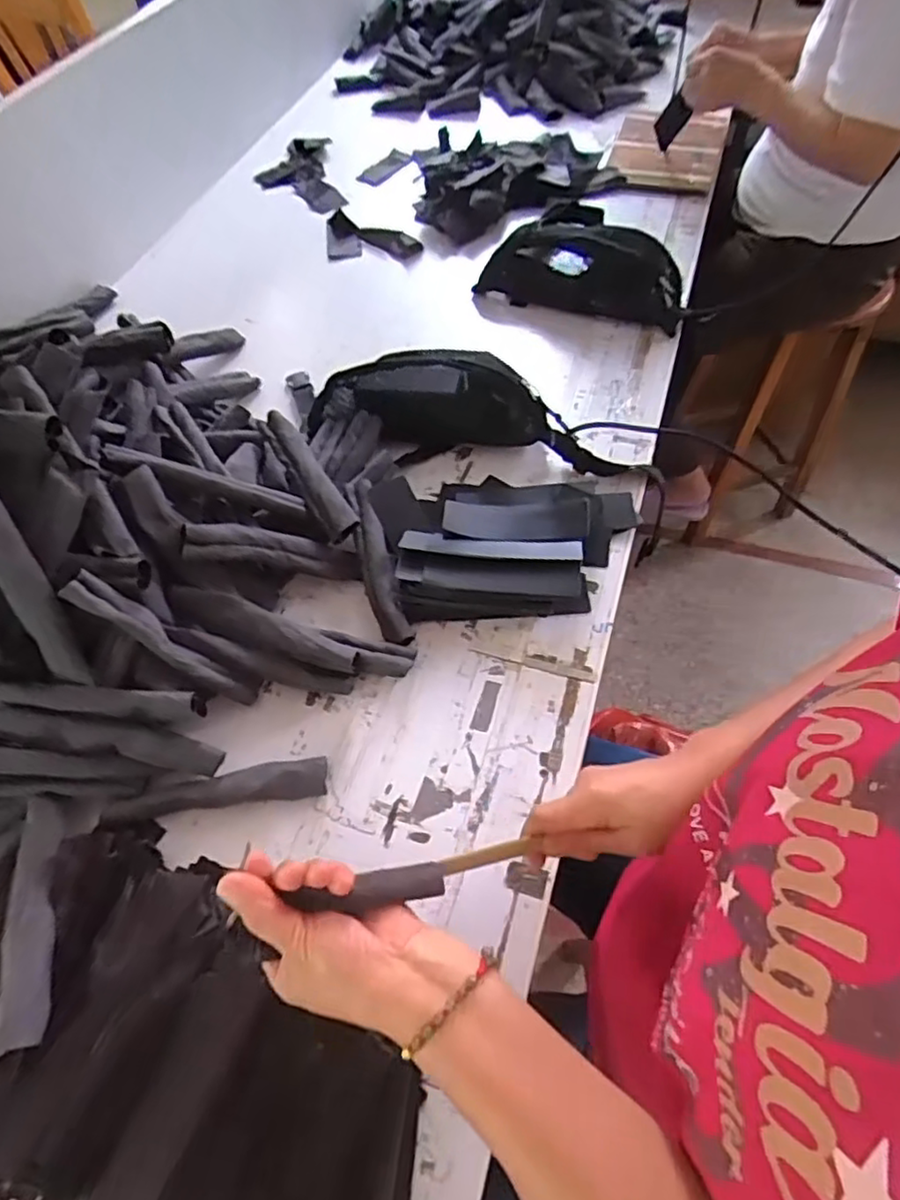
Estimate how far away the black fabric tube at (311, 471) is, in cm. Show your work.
Edge pixels: (267, 416), (348, 537)
True size ≈ 15.6 cm
Size in pixels = √((348 − 267)² + (537 − 416)²) = 146 px
Focal length ≈ 650 px
Distance = focal length × true size / size in pixels = 650 × 15.6 / 146 = 69.5 cm
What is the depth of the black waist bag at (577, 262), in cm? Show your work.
Edge pixels: (480, 273), (683, 313)
True size ≈ 29.6 cm
Size in pixels = √((683 − 480)² + (313 − 273)²) = 207 px
Distance = focal length × true size / size in pixels = 650 × 29.6 / 207 = 92.9 cm
